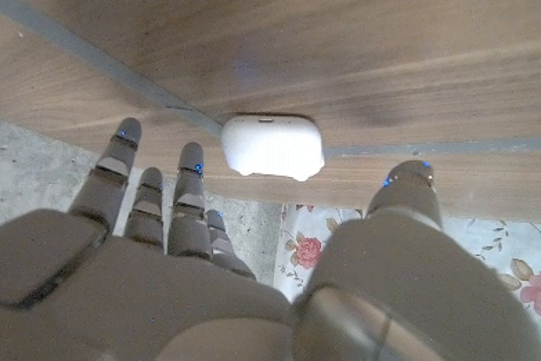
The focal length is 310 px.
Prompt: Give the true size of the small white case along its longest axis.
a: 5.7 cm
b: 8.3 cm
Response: a

